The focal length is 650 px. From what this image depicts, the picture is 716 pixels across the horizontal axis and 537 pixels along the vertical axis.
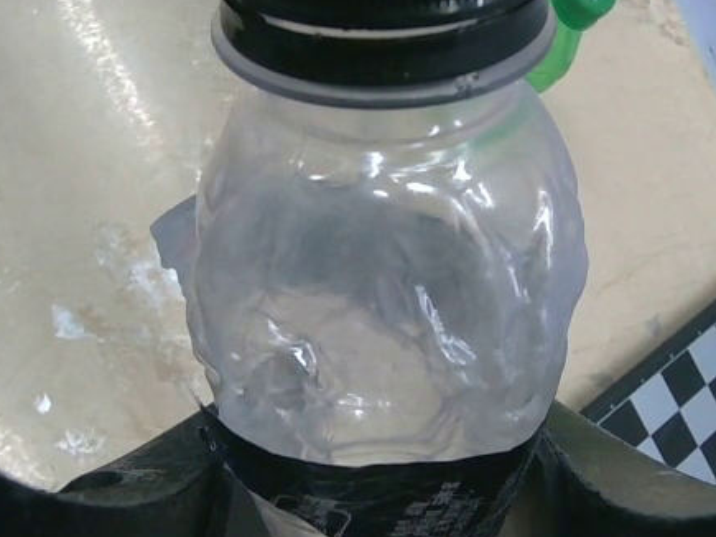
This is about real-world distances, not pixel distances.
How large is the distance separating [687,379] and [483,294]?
51.4 centimetres

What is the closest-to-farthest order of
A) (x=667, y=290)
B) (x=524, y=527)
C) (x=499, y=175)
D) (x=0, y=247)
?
(x=499, y=175) < (x=524, y=527) < (x=0, y=247) < (x=667, y=290)

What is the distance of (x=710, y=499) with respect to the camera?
6.5 cm

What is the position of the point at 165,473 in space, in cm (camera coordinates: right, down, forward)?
(-2.3, 2.5, 7.9)

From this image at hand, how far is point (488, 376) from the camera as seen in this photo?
6.6 centimetres

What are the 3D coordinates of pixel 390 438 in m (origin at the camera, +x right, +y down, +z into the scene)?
(0.003, 0.018, 0.067)

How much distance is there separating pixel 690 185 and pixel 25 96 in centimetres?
51.3

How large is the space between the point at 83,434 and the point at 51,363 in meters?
0.045

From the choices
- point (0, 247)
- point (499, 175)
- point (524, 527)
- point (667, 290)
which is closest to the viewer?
point (499, 175)

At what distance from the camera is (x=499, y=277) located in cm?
6.2

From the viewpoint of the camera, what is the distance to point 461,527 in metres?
0.079

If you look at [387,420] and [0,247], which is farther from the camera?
[0,247]

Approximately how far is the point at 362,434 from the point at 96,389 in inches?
14.38

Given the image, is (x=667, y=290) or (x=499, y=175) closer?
(x=499, y=175)

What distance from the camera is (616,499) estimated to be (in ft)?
0.213

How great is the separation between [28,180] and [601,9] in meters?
0.341

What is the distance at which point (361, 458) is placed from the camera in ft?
0.225

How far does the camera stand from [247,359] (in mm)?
69

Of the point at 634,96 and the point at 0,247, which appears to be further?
the point at 634,96

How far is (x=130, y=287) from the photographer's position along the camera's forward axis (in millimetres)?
405

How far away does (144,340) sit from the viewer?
0.404 meters

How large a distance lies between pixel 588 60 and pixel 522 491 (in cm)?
50.7

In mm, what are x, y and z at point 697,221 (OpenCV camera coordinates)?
(297, -41, 547)
